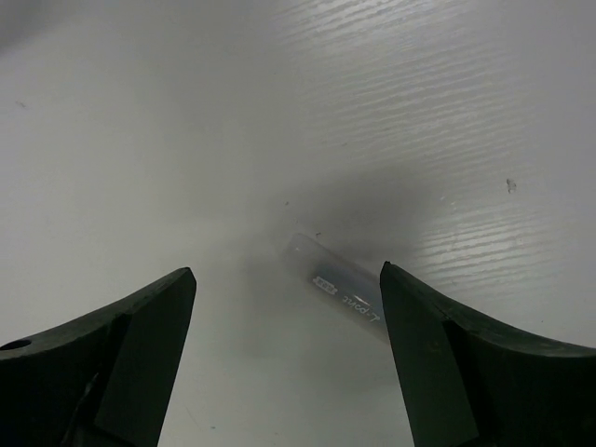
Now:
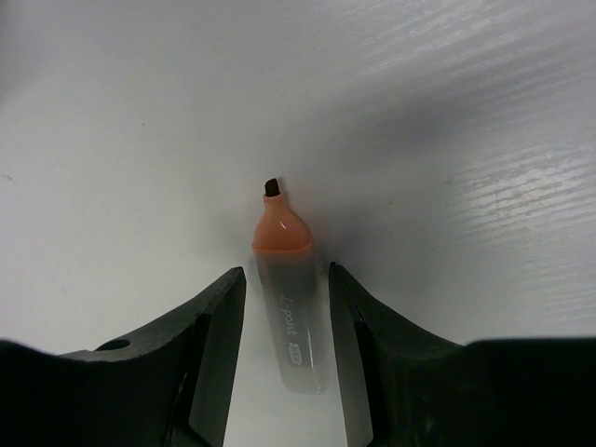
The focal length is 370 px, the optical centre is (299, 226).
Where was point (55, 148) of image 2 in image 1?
[72, 76]
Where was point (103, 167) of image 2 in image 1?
[113, 96]
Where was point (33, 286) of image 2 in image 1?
[14, 209]
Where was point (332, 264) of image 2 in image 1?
on the gripper
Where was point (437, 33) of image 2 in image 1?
[383, 16]
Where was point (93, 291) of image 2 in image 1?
[75, 215]
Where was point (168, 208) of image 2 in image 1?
[163, 136]
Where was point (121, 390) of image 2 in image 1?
on the gripper
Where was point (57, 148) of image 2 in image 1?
[74, 76]
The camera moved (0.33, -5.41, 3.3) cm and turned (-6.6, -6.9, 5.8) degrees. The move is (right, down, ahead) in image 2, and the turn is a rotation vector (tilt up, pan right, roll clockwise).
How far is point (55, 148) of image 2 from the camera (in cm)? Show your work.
Match in image 1: (72, 76)
Lens distortion: small
Corrected for the turn = (72, 76) rotated by (6.6, 6.9, -5.8) degrees = (105, 58)
Disparity in y = 58 - 148 = -90 px
Pixels from centre = 58 - 226 = -168 px
Depth = (focal length × move down - pixels from centre × move ahead) / disparity = (370 × (-5.41) - (-168) × 3.3) / (-90) = (-2001.7 - (-554.4)) / (-90) = -1447.3 / (-90) = 16.1 cm
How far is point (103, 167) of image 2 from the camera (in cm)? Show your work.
Match in image 1: (113, 96)
Lens distortion: small
Corrected for the turn = (113, 96) rotated by (6.6, 6.9, -5.8) degrees = (145, 72)
Disparity in y = 72 - 167 = -95 px
Pixels from centre = 72 - 226 = -154 px
Depth = (focal length × move down - pixels from centre × move ahead) / disparity = (370 × (-5.41) - (-154) × 3.3) / (-95) = (-2001.7 - (-508.2)) / (-95) = -1493.5 / (-95) = 15.7 cm
